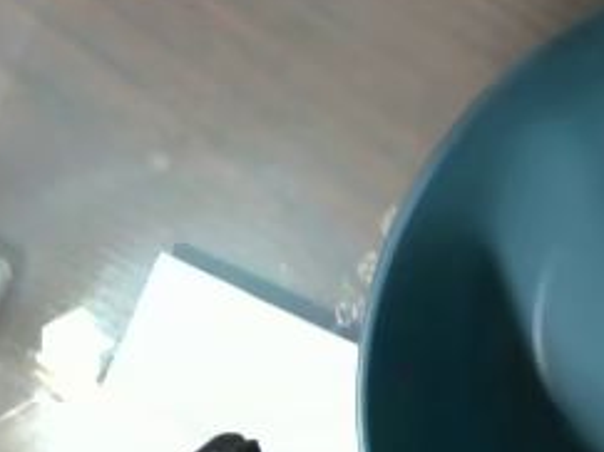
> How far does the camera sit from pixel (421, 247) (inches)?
6.4in
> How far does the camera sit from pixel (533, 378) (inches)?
7.7in
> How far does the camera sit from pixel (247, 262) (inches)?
9.6in
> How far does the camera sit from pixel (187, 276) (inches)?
9.8in
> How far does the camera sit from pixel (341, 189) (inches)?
9.2in
